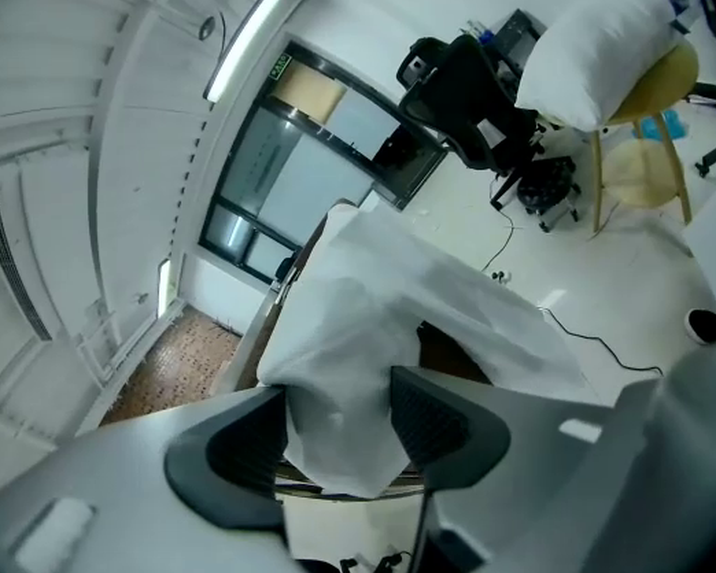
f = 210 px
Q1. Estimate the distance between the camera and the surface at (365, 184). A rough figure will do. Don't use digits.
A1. nine feet

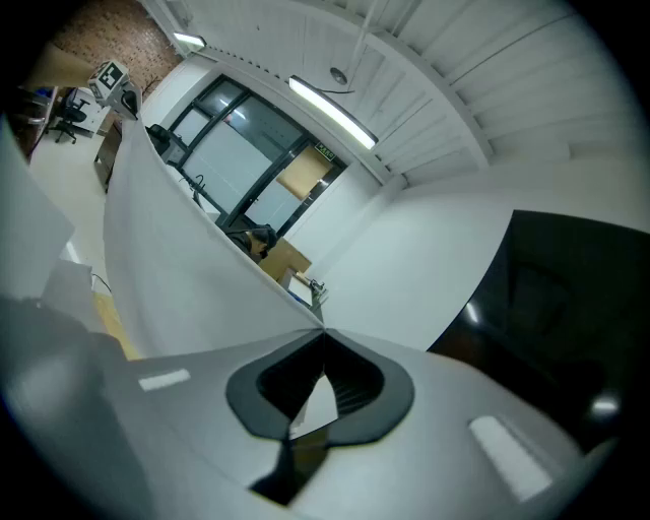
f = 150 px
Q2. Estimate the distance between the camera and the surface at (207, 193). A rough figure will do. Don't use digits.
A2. seven feet

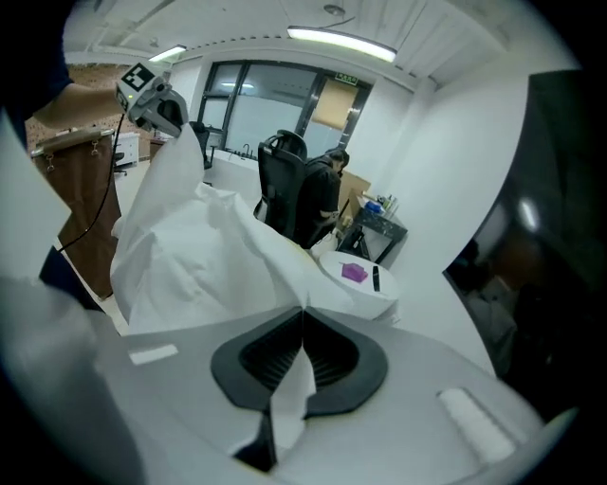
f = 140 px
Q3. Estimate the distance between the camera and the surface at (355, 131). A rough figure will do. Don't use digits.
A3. six feet

